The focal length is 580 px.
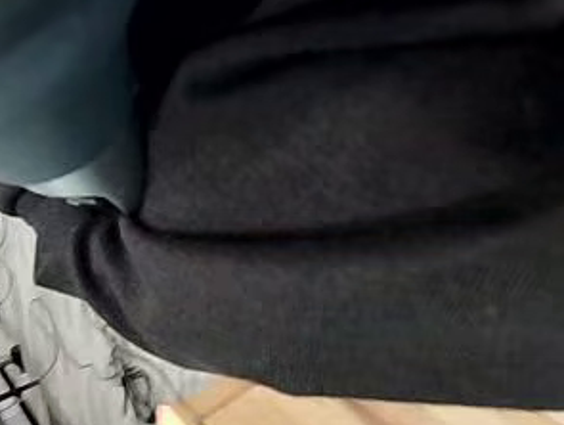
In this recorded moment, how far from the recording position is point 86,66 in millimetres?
78

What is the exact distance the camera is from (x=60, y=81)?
0.077 m

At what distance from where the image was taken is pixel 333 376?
9.9cm

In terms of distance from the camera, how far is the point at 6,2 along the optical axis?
2.50 inches
